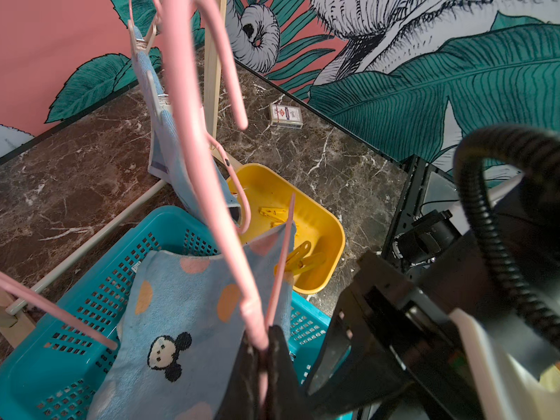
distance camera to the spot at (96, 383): 304mm.
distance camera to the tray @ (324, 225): 486mm.
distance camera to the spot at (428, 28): 530mm.
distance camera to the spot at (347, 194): 590mm.
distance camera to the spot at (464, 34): 514mm.
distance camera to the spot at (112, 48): 499mm.
